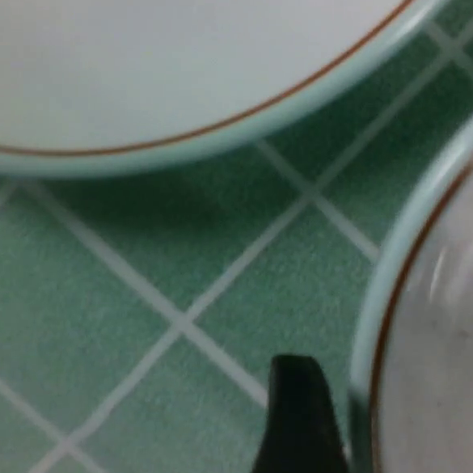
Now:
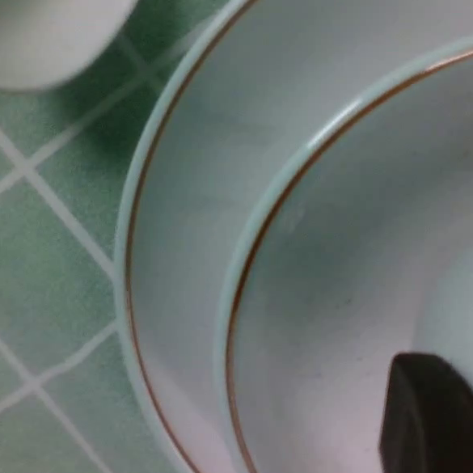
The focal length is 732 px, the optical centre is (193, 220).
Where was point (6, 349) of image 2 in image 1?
out of view
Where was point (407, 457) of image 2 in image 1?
on the gripper
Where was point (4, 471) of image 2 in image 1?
out of view
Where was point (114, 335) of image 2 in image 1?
out of view
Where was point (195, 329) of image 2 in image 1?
out of view
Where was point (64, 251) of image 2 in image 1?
out of view
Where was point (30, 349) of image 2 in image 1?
out of view
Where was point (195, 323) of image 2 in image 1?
out of view
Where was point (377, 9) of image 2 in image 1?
out of view
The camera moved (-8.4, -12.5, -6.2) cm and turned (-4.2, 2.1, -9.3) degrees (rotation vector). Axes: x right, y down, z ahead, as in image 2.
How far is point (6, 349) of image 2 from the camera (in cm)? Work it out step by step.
Match in image 1: out of view, so can't triangulate
Estimated depth ≈ 20.0 cm
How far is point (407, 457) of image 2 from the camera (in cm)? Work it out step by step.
Match in image 1: it moves with the camera, so can't triangulate
Estimated depth ≈ 10.3 cm
